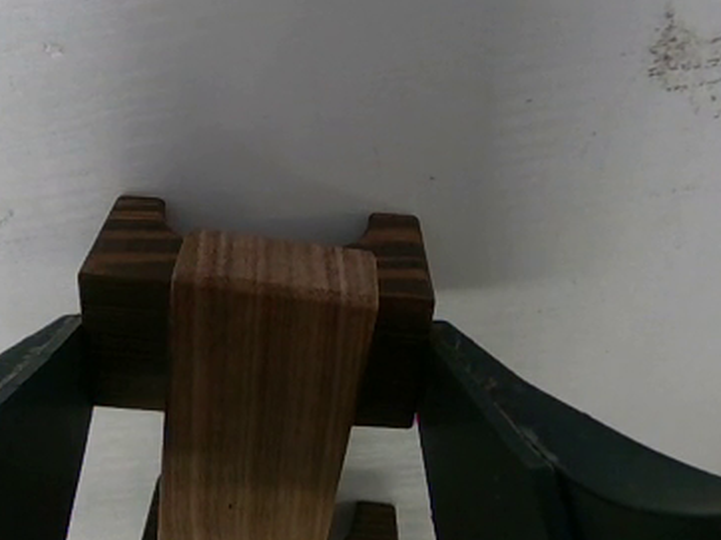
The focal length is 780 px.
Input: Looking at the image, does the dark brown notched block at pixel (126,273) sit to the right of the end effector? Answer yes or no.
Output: no
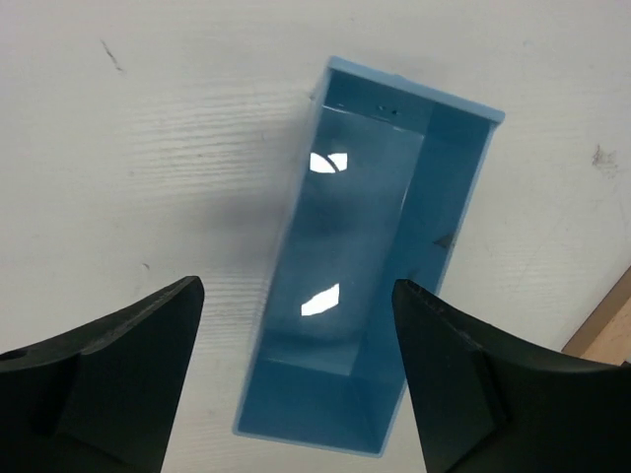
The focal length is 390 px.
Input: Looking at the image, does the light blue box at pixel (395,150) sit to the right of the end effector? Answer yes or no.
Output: yes
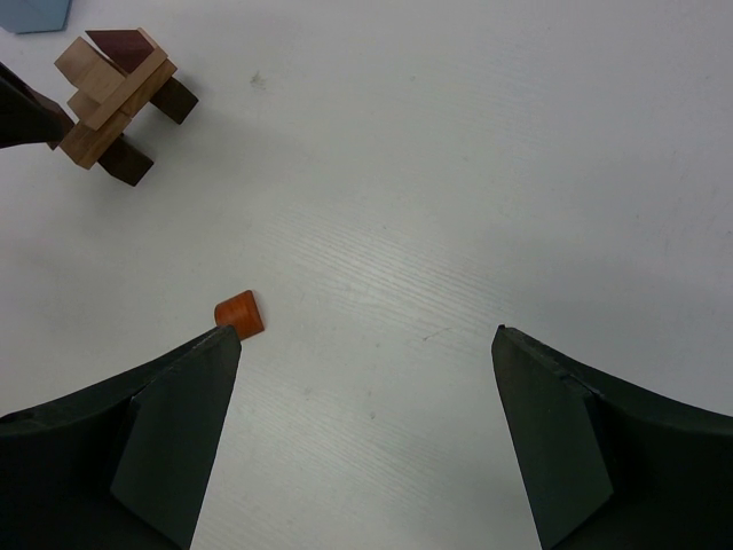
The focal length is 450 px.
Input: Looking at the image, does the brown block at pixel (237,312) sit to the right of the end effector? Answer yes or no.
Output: no
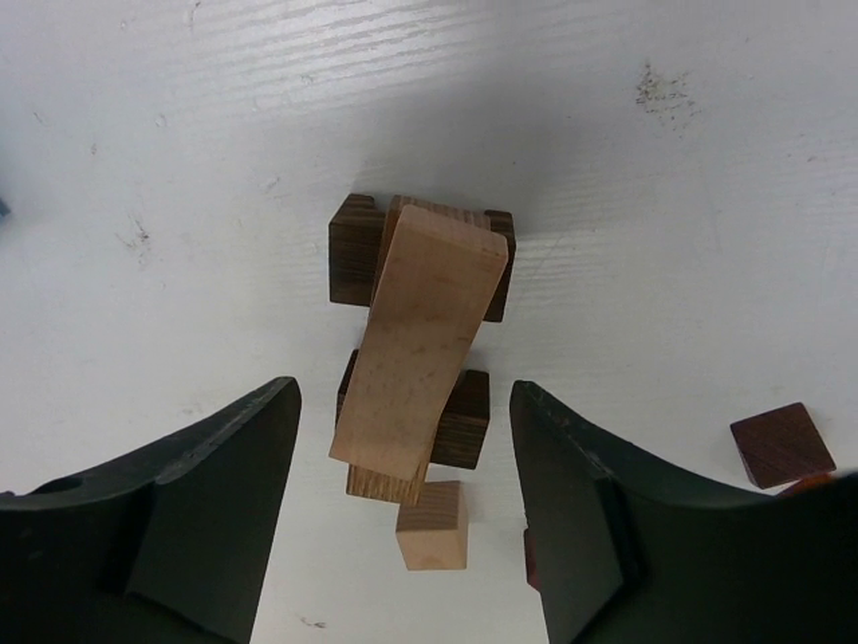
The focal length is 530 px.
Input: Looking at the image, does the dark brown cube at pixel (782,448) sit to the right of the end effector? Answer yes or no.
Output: yes
